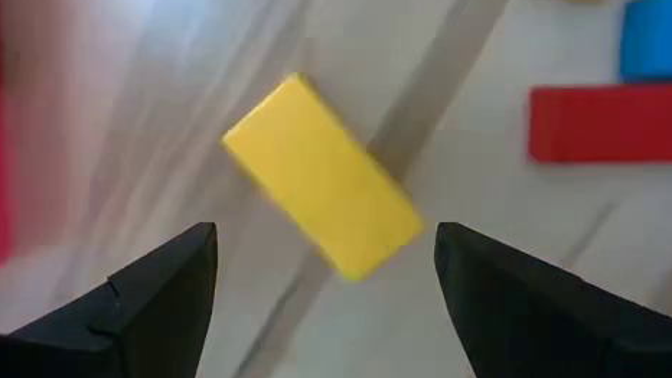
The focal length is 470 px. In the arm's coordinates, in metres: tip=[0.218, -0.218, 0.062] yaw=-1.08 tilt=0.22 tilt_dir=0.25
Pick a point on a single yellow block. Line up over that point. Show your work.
Single yellow block: at (320, 178)
Going straight down, the gripper lands at: (308, 216)
Offset right in the image ≈ 0.004 m
Offset up in the image ≈ 0.012 m
Image right, in the arm's axes = (cos(yaw), sin(yaw)) = (cos(-1.08), sin(-1.08)) = (0.471, -0.882)
Image up, in the arm's axes = (-sin(yaw), cos(yaw)) = (0.882, 0.471)
Move = offset right × image right + offset up × image up = 0.004 × (0.471, -0.882) + 0.012 × (0.882, 0.471) = (0.012, 0.002) m
New position = tip + move = (0.218, -0.218) + (0.012, 0.002) = (0.230, -0.216) m
Length of the move = √(0.012² + 0.002²) = 0.012 m
Lined up to begin with (within 0.02 m)? 0.012 < 0.02, so yes
